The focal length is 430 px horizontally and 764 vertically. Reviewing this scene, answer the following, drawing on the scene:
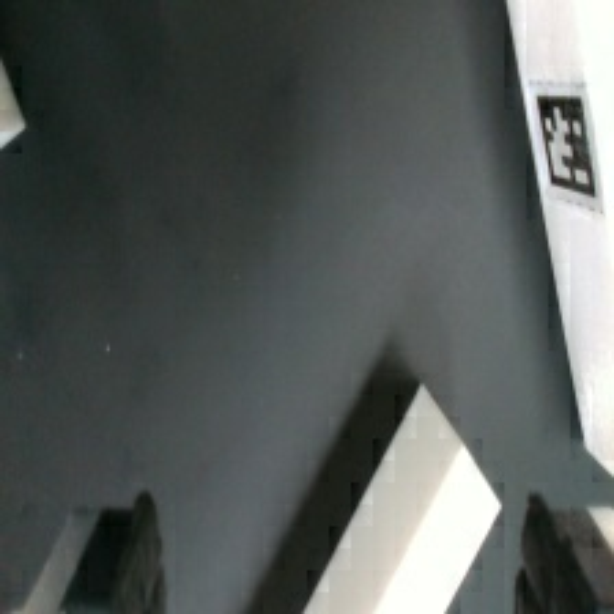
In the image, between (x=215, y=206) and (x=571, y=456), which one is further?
(x=571, y=456)

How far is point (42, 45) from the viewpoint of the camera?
121mm

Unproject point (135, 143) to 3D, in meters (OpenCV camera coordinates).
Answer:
(-0.052, -0.027, 0.129)

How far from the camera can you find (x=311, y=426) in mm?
155

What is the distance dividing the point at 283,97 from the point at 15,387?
9.6cm

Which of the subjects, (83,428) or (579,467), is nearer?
(83,428)

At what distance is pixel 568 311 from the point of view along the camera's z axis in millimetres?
166

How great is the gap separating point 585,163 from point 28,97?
166 mm

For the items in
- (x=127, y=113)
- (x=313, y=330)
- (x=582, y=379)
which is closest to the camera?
(x=127, y=113)

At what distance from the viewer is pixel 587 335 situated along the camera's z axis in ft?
0.522

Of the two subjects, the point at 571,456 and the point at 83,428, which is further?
the point at 571,456

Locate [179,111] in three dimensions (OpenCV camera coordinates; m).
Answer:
(-0.040, -0.032, 0.131)

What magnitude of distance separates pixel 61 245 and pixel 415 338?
11.8cm

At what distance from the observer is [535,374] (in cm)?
17.4

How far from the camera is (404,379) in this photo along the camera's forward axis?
0.161 m

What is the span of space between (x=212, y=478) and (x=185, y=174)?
5.8 cm

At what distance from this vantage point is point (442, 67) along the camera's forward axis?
0.481 feet

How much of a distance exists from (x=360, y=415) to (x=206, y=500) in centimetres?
5.7

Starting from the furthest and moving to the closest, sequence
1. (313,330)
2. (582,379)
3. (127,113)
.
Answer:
(582,379), (313,330), (127,113)

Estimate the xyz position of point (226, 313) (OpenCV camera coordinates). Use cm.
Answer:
(-2.8, 0.2, 14.3)

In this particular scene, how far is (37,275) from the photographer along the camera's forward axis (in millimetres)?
129

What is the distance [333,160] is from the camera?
143 mm

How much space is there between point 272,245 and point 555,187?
100 millimetres
